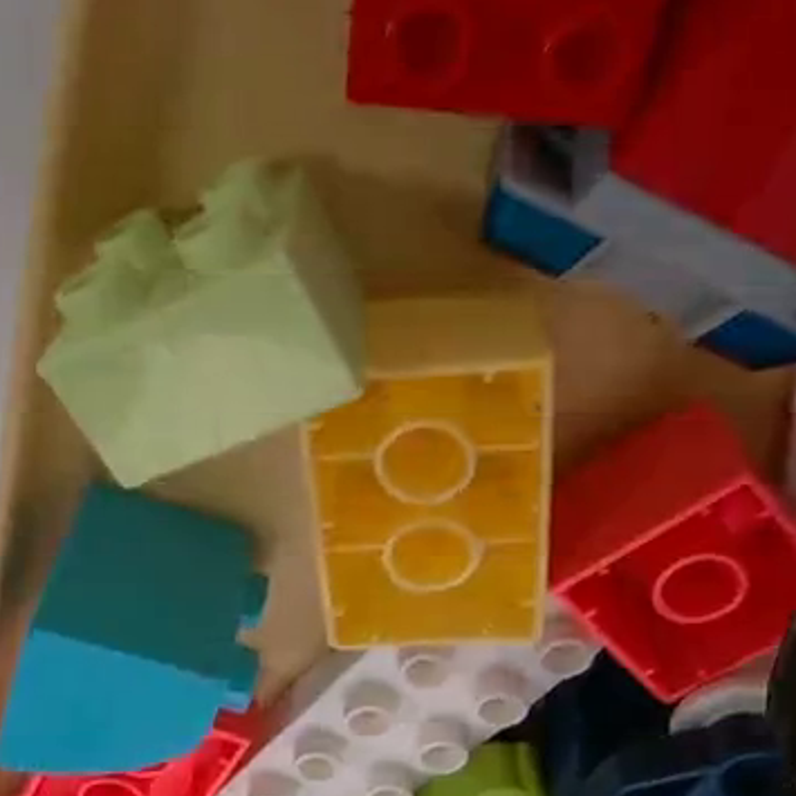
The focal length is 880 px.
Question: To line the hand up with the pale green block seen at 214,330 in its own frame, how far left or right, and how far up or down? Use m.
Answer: Move the gripper 0.014 metres left and 0.032 metres up.

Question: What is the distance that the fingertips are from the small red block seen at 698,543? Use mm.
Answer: 56 millimetres in a straight line.

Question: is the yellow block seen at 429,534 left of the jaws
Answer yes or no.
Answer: no

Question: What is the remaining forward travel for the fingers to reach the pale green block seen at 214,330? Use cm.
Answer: Still 1.8 centimetres.

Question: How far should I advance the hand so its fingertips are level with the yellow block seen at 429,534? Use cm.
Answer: Approximately 2.9 centimetres.

